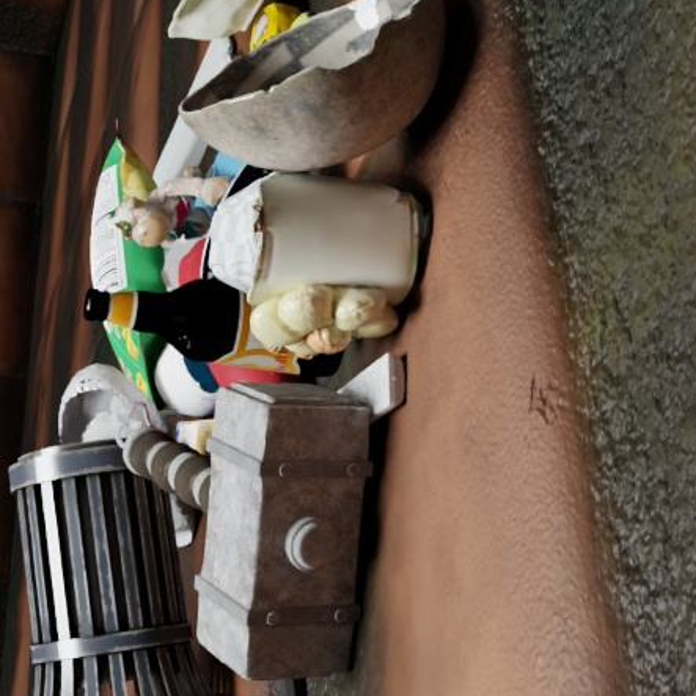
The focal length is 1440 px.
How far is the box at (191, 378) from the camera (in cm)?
128.0
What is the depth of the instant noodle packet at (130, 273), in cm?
140.7
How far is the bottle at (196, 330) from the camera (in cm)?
102.2
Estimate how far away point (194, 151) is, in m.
1.540
